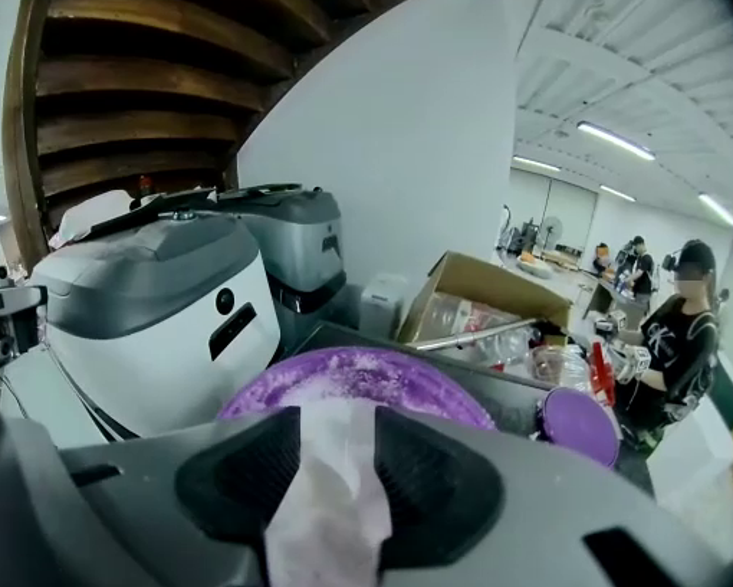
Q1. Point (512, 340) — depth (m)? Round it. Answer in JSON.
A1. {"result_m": 0.68}

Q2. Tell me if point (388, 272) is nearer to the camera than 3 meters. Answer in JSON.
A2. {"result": true}

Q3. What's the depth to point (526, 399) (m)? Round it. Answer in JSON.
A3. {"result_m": 0.30}

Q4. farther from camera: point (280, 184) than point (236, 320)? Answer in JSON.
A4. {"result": true}

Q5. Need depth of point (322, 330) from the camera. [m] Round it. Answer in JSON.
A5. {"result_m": 0.43}

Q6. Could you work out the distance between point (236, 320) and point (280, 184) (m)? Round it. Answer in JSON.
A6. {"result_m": 0.82}

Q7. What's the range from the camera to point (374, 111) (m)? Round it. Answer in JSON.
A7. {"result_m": 0.94}

